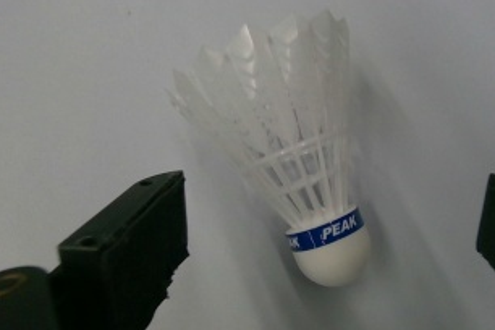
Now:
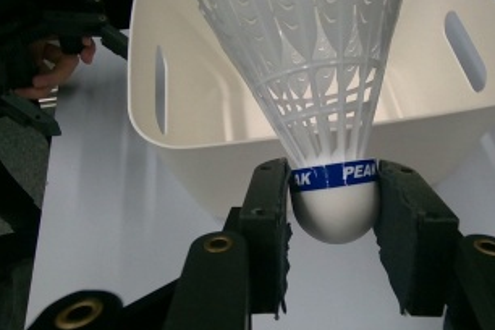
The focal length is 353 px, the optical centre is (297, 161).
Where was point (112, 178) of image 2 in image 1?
out of view
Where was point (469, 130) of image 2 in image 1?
out of view
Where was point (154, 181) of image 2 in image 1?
out of view
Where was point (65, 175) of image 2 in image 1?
out of view
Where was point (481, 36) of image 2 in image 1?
out of view
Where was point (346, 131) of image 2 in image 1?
moved
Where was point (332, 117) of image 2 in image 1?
moved
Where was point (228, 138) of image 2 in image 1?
out of view
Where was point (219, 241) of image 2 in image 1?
on the gripper
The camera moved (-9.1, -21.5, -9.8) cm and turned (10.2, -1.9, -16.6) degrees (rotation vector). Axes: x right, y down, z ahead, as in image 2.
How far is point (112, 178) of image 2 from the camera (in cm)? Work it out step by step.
Same point in image 1: out of view, so can't triangulate
Depth ~ 35.4 cm
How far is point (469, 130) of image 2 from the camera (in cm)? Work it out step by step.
Same point in image 1: out of view, so can't triangulate
Depth ~ 24.4 cm
